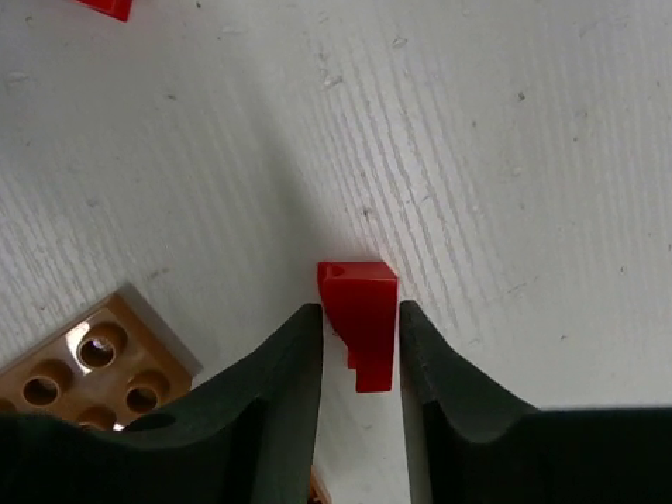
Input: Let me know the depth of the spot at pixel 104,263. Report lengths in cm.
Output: ~14.4 centimetres.
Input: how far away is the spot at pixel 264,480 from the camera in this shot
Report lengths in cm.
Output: ~7.8 centimetres.
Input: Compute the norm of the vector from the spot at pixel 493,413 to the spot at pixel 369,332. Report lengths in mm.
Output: ~72 millimetres.
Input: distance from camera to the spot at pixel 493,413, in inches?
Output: ~3.0 inches.
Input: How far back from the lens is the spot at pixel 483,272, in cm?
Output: ~15.9 centimetres.
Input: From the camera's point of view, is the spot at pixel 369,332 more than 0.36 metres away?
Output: Nope.
